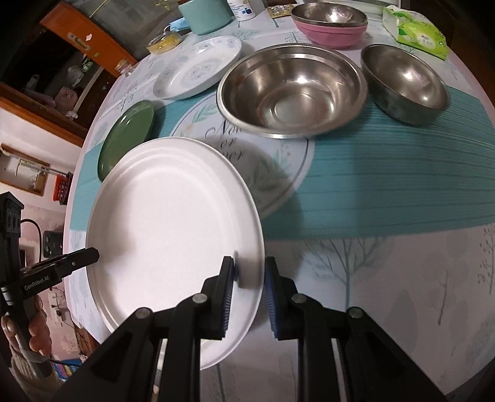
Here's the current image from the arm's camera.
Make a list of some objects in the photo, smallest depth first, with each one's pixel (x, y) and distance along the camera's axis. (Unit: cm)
white patterned plate: [272, 169], 18.5 cm
large metal bowl: [288, 91], 19.2 cm
green plate: [133, 128], 28.6 cm

